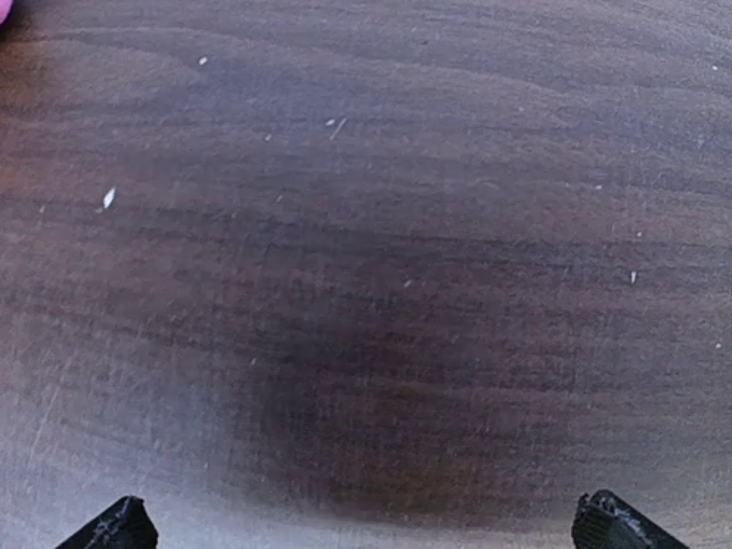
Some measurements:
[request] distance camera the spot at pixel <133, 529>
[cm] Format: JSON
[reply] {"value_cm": 8.4}
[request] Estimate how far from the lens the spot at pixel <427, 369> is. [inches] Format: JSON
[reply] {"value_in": 5.1}
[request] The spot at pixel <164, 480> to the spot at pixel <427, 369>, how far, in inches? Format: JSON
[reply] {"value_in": 3.2}
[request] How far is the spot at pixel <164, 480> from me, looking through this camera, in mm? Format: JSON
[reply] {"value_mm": 126}
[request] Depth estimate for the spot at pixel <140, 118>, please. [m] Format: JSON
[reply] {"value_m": 0.144}
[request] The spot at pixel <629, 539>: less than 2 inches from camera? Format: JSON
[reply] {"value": false}
